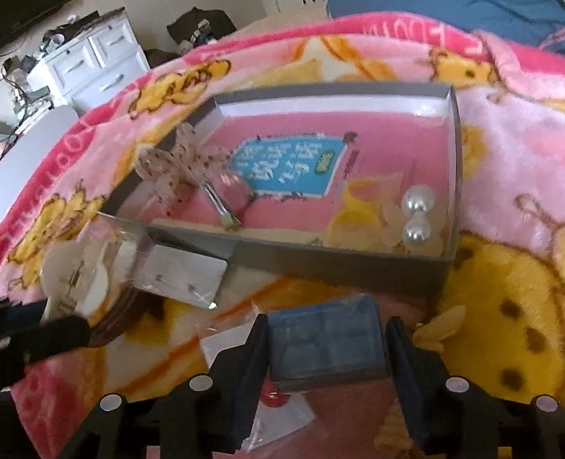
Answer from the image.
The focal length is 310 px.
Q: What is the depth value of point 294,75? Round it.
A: 18 in
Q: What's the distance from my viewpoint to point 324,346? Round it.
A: 4 in
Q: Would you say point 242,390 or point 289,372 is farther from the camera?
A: point 289,372
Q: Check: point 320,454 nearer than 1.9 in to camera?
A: no
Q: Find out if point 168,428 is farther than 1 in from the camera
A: yes
